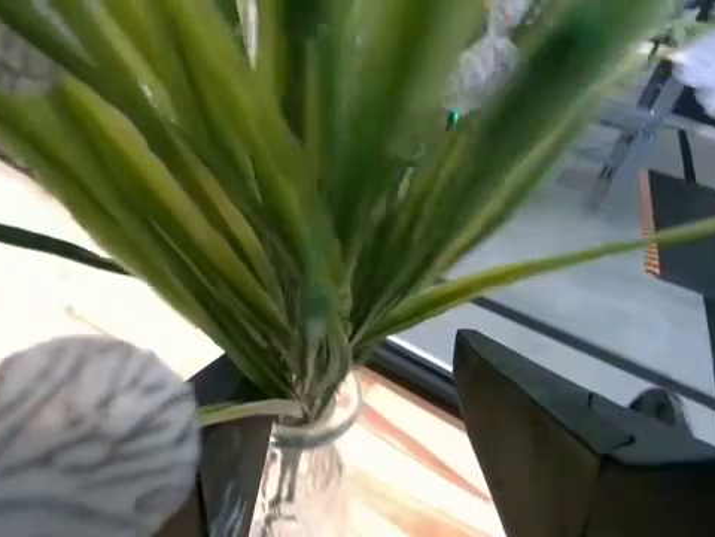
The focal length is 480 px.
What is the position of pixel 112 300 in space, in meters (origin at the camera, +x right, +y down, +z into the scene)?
(-0.203, 0.027, 0.383)

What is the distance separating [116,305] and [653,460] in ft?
1.301

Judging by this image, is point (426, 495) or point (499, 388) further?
point (426, 495)

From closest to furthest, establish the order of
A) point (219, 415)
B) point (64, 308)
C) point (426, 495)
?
point (219, 415) < point (426, 495) < point (64, 308)

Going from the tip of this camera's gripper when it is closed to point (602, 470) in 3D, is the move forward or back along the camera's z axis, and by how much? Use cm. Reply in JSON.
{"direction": "back", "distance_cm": 5.0}

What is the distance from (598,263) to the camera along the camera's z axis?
2456mm

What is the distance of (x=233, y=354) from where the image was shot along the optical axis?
0.088m

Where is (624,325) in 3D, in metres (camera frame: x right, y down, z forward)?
(1.099, 0.238, 2.063)

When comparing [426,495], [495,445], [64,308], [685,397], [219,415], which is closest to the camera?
[219,415]

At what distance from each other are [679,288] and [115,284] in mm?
2658

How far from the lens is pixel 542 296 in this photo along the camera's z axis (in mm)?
2130

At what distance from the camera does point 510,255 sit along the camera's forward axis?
2.324 metres

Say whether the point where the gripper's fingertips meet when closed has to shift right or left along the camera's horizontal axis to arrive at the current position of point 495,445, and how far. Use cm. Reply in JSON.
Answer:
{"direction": "right", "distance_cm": 2.2}

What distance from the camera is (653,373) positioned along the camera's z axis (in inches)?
72.83

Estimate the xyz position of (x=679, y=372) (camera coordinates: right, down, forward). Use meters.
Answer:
(1.208, 0.390, 1.890)

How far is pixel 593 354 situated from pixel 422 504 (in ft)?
5.860

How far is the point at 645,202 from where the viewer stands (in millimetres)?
3190

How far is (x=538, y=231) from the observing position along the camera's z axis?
2574 millimetres

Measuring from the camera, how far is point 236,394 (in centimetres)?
7.2

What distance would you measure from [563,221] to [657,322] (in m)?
0.787

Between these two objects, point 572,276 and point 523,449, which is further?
point 572,276

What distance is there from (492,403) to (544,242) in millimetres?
2584

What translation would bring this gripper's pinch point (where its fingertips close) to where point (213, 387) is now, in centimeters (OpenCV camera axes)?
(-2.4, 0.0, -3.6)

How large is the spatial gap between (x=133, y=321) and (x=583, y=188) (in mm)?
3286

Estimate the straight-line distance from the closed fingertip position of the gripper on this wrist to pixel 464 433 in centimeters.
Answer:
27.0

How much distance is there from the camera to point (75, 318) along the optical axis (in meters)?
0.358

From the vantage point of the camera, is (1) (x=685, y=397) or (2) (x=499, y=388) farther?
(1) (x=685, y=397)
